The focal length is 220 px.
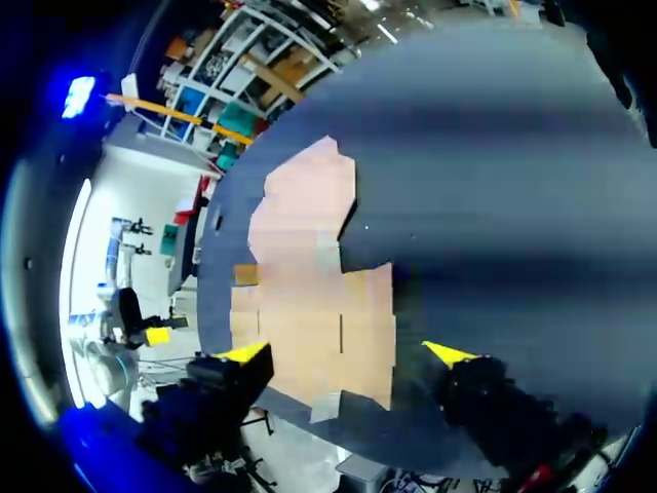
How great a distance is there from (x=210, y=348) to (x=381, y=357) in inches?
23.24

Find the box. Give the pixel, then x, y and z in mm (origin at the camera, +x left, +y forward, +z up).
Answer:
(309, 298), at (46, 282, -46)

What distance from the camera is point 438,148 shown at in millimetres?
195

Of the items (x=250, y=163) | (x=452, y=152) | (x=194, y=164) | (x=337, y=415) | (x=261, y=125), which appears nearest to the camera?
(x=452, y=152)

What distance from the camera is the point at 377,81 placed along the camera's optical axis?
0.879ft

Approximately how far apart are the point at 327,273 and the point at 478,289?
175 mm

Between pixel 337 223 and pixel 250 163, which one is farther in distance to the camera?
pixel 250 163

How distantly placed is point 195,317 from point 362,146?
2.92 meters

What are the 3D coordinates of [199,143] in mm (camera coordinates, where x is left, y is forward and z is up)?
(2296, 2453, 1922)

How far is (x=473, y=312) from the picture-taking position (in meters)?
0.16

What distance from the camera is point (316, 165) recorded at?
1.045 ft

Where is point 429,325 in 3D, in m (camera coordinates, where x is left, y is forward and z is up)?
(-0.079, 0.182, -0.056)

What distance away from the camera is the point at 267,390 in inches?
12.94

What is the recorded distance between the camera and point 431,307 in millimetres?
183

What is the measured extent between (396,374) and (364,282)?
103mm

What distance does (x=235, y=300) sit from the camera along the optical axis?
39.6 centimetres

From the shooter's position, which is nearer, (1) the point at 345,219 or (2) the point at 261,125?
(1) the point at 345,219

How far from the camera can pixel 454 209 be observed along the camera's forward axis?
18.1cm
